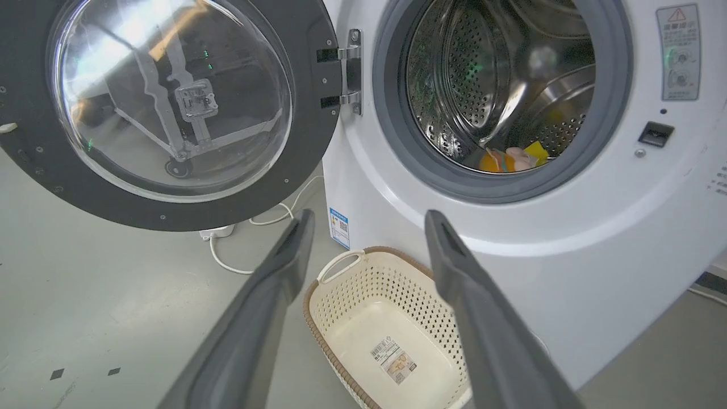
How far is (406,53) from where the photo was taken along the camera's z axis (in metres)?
0.448

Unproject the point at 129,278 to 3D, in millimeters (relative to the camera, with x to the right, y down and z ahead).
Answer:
(-633, 205, 734)

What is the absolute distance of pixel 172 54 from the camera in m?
0.317

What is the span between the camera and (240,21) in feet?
1.048

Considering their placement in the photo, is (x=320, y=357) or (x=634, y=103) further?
(x=320, y=357)

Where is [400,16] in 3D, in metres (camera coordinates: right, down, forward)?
(0.054, -0.264, 0.388)

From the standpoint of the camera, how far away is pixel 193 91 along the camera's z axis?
0.341 m

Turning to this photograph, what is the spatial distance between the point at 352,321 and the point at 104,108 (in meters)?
0.557

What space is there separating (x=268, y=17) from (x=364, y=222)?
0.426 meters

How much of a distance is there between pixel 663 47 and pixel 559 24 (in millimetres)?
408

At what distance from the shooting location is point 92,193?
379mm

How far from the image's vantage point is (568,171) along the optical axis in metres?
0.327

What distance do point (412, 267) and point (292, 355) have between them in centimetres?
30.2

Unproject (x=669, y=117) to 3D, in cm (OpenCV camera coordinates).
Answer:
(29.0, -8.1, 24.7)

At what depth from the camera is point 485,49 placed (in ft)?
2.168

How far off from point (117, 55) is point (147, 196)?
0.168 m

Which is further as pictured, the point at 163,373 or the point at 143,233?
the point at 143,233

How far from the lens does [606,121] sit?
0.927 ft

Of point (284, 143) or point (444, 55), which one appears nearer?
point (284, 143)

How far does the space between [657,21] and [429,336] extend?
1.885 feet

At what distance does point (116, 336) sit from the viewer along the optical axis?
0.600 m

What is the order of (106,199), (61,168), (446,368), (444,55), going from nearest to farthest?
(61,168)
(106,199)
(446,368)
(444,55)

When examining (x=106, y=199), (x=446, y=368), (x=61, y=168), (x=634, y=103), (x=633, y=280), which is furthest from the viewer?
(x=446, y=368)
